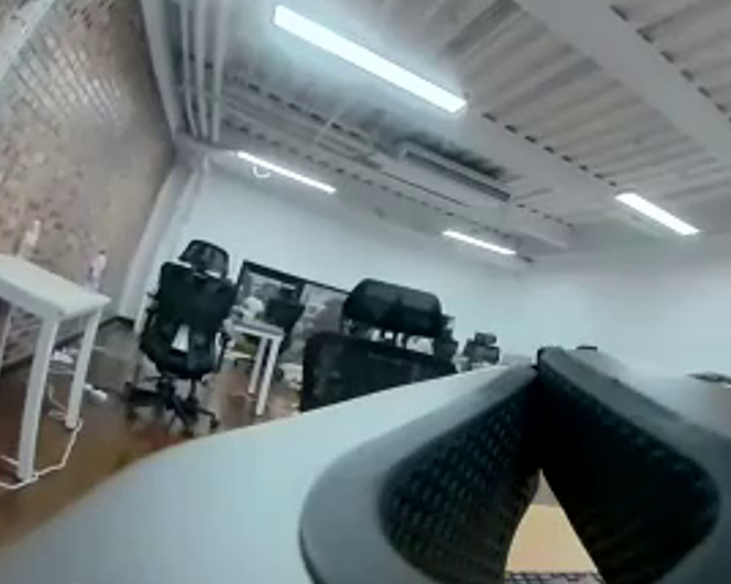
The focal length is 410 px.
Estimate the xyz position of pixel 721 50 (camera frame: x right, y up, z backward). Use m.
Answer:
(1.947, 1.297, -1.438)

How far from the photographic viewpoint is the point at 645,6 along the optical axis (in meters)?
1.421

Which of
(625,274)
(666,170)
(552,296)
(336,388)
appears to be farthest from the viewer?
(552,296)

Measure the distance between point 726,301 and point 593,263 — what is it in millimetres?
1750

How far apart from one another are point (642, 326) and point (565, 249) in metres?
1.447

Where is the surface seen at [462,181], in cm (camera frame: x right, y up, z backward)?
(92.1, 107.7, -395.6)

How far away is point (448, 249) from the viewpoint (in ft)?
16.754

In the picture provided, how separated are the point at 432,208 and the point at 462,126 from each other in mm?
1734

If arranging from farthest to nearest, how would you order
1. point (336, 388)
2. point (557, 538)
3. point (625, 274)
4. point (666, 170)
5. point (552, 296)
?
point (552, 296) → point (625, 274) → point (666, 170) → point (336, 388) → point (557, 538)

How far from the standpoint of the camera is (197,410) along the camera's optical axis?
10.607 ft

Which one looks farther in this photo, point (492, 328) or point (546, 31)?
point (492, 328)

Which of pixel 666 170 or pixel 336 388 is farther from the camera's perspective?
pixel 666 170

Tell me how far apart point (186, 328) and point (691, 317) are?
4379mm

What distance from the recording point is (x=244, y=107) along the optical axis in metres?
3.891

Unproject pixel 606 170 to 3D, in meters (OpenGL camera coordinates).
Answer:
(2.221, 1.071, -3.294)

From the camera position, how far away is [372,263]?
192.21 inches

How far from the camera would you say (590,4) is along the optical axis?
1.489 meters

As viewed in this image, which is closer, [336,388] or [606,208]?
[336,388]

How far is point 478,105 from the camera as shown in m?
2.938

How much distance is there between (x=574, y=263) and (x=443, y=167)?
2259 mm

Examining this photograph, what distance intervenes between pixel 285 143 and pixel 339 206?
35.74 inches

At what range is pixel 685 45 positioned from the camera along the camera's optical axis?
5.026ft

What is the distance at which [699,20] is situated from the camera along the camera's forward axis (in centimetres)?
132.2
